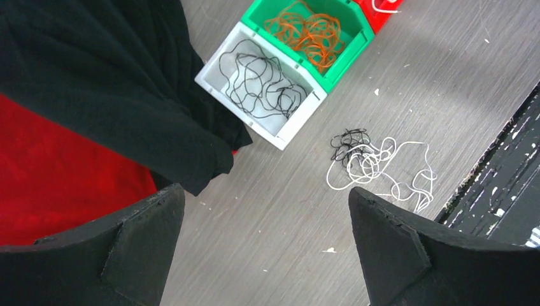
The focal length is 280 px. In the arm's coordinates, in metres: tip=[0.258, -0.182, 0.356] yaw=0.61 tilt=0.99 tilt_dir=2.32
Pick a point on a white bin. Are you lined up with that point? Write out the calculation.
White bin: pixel (278, 129)
Spot straight below the gripper: (309, 184)
Gap right in the picture ≈ -0.053 m
Gap up in the picture ≈ 0.098 m
Picture right, in the arm's axes = (cos(yaw), sin(yaw)) = (cos(0.61), sin(0.61)) = (0.820, 0.573)
Picture up, in the arm's axes = (-sin(yaw), cos(yaw)) = (-0.573, 0.820)
Move = gap right * picture right + gap up * picture up = -0.053 * (0.820, 0.573) + 0.098 * (-0.573, 0.820) = (-0.100, 0.050) m
Target = tip + move = (0.258, -0.182) + (-0.100, 0.050) = (0.158, -0.132) m
Distance to move = sqrt((-0.100)^2 + 0.050^2) = 0.112 m
Lined up (within 0.02 m)? 0.112 >= 0.02, so no
